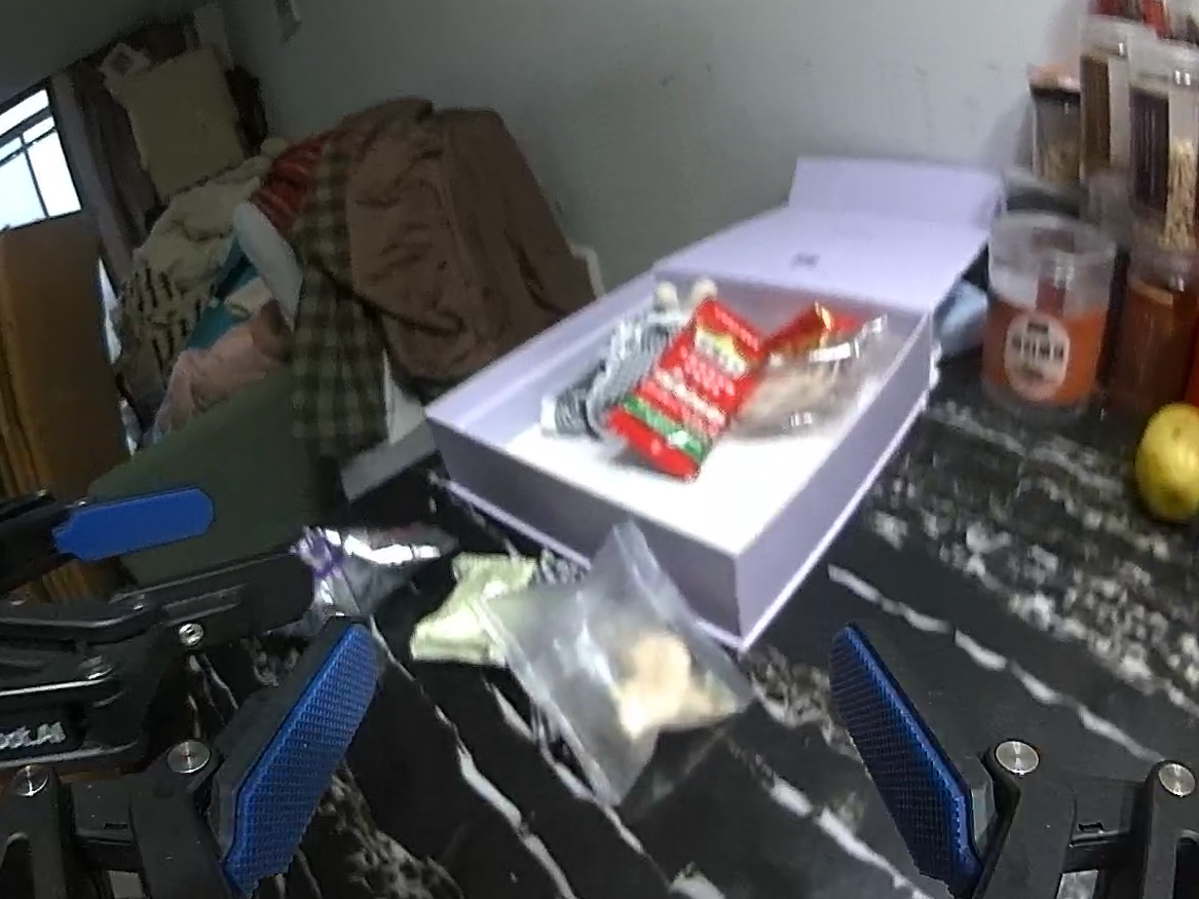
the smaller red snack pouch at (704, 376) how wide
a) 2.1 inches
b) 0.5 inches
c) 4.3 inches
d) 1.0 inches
a) 2.1 inches
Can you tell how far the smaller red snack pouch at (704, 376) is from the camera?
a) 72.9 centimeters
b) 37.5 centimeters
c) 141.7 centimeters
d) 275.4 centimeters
b) 37.5 centimeters
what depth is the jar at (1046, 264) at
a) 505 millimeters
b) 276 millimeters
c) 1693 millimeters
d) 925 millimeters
b) 276 millimeters
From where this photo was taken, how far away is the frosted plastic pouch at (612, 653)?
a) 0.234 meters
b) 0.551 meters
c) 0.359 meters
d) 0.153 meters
a) 0.234 meters
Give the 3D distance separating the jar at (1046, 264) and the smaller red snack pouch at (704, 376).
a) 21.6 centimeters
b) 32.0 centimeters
a) 21.6 centimeters
